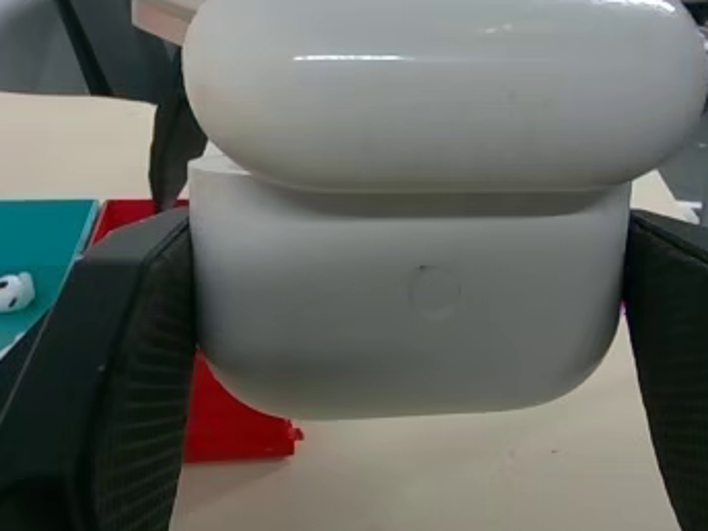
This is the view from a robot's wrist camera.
**Question:** The spot at (x=536, y=482) vs the spot at (x=285, y=77), which is nearer the lens?
**Answer:** the spot at (x=285, y=77)

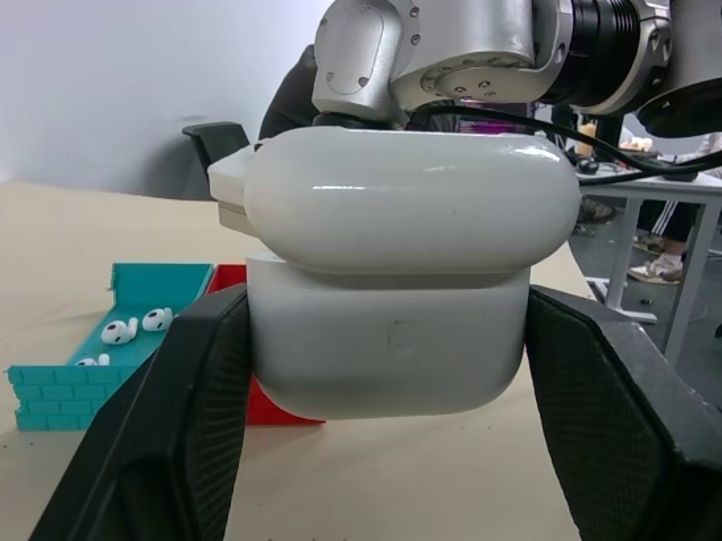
**Question:** The spot at (x=523, y=79) vs the spot at (x=555, y=300), which is nearer the lens?
**Answer:** the spot at (x=555, y=300)

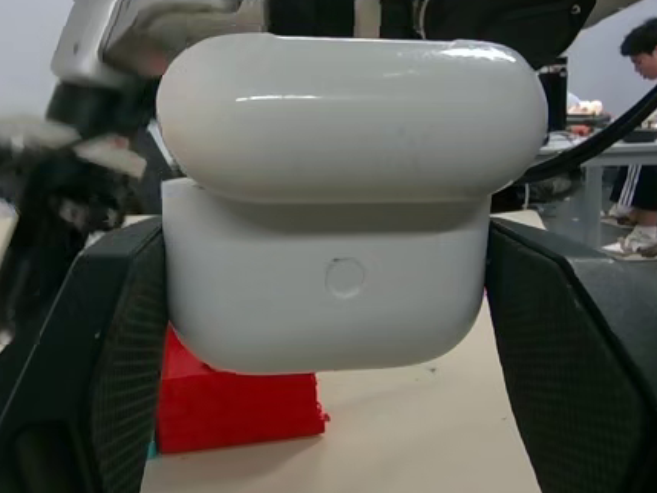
**Question:** The spot at (x=513, y=81) vs the spot at (x=65, y=118), which is nearer the lens?
**Answer:** the spot at (x=513, y=81)

